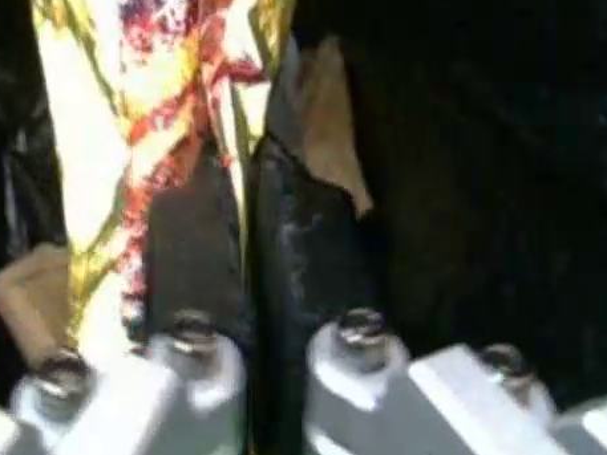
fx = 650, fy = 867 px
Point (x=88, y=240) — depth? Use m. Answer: 0.138
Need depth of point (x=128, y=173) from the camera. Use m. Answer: 0.137
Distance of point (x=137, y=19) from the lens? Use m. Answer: 0.138
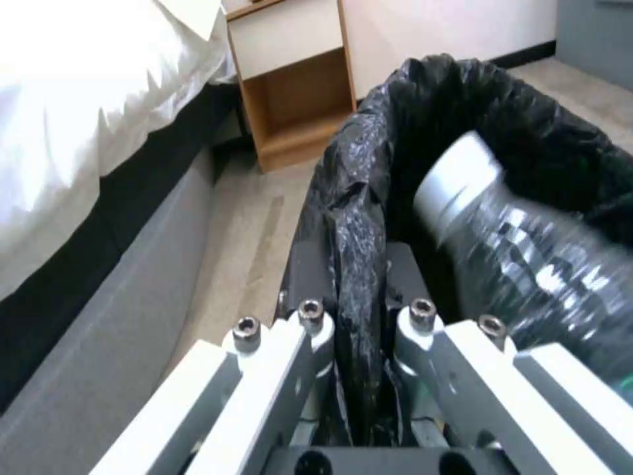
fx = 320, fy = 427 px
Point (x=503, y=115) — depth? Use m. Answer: 0.173
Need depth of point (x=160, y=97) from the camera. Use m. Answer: 0.699
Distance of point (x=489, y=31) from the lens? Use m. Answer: 1.327
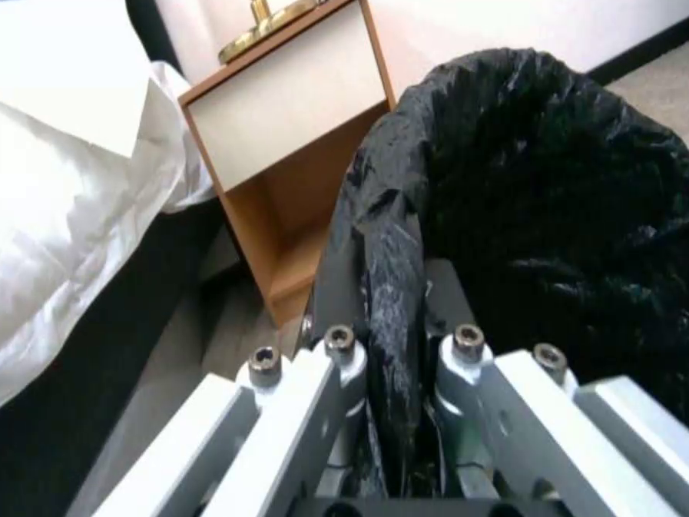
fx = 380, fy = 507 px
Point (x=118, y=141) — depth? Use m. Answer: 0.466
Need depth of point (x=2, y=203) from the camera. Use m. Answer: 0.361
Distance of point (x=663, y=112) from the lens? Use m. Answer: 0.822
